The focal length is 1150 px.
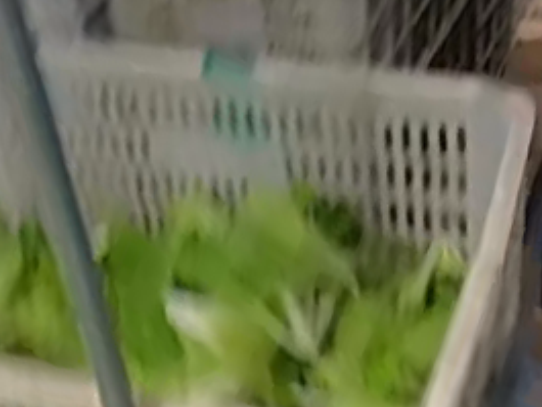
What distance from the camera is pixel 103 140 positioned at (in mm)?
1158

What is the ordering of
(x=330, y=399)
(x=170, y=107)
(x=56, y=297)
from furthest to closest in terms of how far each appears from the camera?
(x=56, y=297) > (x=170, y=107) > (x=330, y=399)

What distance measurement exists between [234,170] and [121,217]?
0.459 feet

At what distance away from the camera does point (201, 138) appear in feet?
3.70

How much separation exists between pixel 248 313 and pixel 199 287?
0.05 m

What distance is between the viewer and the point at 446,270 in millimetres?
1120

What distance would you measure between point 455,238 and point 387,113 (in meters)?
0.15

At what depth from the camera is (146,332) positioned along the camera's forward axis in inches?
40.07

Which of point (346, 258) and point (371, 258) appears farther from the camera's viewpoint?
point (371, 258)

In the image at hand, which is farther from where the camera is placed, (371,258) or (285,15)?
(285,15)

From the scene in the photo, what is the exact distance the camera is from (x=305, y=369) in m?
0.97

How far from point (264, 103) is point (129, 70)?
0.14 metres

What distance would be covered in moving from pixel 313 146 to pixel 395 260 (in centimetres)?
14.3

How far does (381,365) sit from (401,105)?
230mm

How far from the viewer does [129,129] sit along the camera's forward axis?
3.749 ft

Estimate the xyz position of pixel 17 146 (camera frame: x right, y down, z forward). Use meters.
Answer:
(-0.257, -0.057, 1.185)

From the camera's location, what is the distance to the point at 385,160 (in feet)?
3.53

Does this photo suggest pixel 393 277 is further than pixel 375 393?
Yes

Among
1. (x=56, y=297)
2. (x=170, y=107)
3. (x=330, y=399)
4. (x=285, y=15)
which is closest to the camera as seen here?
(x=330, y=399)

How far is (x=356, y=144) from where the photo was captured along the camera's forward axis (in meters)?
1.07

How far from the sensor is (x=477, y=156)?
1031mm

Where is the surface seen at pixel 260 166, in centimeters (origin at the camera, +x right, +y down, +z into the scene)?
(-1.0, -3.6, 112.8)

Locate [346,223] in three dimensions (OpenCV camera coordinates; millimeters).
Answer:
(75, 20, 1135)
